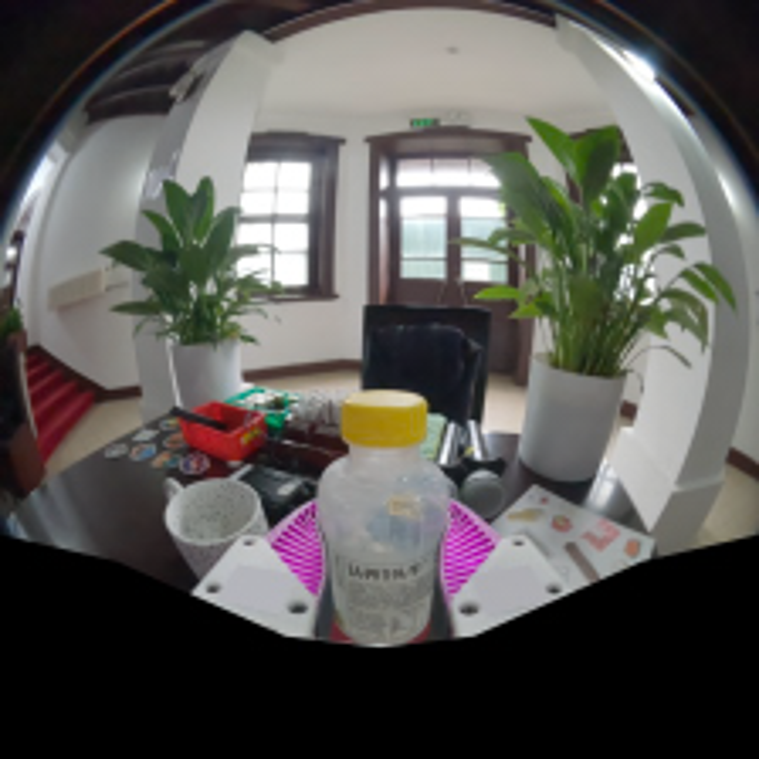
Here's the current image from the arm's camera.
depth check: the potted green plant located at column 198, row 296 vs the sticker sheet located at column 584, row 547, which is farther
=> The potted green plant
